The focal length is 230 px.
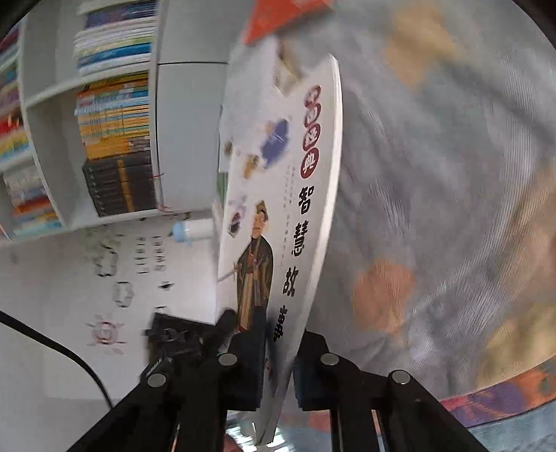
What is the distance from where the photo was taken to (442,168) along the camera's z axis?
0.274ft

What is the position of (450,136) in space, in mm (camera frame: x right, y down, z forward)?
(76, -42, 76)

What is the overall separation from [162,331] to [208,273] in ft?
5.11

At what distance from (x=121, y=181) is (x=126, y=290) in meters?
1.29

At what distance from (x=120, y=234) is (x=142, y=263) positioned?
40.0 centimetres

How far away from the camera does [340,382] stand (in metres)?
0.06

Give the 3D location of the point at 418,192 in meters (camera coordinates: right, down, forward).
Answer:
(0.069, -0.018, 0.098)

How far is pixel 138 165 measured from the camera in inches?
22.70

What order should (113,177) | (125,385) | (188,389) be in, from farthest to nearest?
(125,385), (113,177), (188,389)

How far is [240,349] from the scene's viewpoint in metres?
0.08

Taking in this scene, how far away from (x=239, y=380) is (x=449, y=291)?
0.10 meters

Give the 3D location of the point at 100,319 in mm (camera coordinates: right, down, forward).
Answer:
(-1353, 668, 1263)

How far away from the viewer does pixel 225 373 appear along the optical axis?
0.214 feet

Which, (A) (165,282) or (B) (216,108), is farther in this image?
(A) (165,282)

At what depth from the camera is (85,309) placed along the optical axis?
125.9 cm

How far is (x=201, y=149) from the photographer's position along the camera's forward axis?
59.6 cm

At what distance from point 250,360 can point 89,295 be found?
2.02 meters

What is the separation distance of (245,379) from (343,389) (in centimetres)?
3.4

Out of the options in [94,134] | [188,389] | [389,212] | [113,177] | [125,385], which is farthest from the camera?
[125,385]

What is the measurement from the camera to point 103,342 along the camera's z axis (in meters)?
1.18

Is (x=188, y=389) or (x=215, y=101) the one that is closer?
(x=188, y=389)

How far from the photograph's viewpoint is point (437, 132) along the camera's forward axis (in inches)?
3.21

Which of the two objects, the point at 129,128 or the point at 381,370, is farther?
the point at 129,128
